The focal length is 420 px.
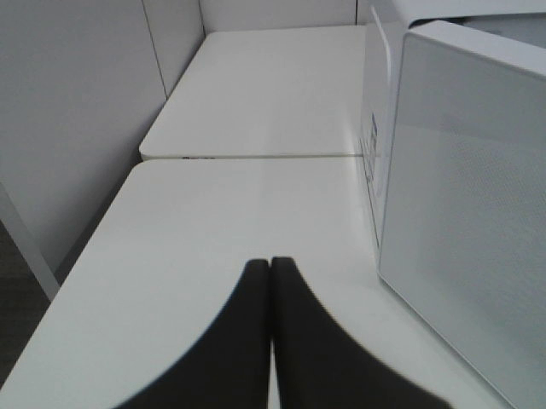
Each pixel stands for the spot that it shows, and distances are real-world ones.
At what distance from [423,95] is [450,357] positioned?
222mm

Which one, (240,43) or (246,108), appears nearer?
(246,108)

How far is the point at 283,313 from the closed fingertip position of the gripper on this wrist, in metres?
0.034

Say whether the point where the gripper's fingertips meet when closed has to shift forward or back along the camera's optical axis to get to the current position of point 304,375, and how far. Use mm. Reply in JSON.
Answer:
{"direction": "back", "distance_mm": 55}

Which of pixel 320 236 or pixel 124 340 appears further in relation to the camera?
pixel 320 236

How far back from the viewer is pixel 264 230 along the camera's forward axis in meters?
0.501

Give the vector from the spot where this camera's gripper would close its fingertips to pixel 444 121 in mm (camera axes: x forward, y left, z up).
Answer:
(163, -116, 75)

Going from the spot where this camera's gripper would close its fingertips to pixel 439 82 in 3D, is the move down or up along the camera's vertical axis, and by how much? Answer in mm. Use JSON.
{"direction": "up", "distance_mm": 99}

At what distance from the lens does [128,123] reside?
0.708 meters

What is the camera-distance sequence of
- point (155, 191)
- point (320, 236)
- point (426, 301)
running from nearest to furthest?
1. point (426, 301)
2. point (320, 236)
3. point (155, 191)

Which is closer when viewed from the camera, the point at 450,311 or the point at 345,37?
the point at 450,311

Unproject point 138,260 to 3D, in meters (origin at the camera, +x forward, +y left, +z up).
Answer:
(0.481, 0.151, -0.085)

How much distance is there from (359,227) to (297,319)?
0.418 m

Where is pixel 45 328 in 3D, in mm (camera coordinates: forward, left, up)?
(418, 222, -140)

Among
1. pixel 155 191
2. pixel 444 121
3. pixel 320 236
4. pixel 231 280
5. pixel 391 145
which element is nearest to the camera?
pixel 444 121

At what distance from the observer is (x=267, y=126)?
2.312 feet

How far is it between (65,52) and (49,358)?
373 millimetres

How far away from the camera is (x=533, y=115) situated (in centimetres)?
22.8

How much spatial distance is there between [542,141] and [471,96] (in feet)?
0.160

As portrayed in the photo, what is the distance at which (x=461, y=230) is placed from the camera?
305 mm

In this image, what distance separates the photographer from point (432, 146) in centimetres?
30.1

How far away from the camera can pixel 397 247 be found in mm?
379

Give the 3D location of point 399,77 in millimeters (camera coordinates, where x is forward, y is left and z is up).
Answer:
(305, -92, 78)

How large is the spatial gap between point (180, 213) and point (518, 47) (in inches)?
16.18

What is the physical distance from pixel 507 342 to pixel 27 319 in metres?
1.416

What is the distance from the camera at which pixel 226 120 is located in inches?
28.90

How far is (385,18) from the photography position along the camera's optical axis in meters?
0.361
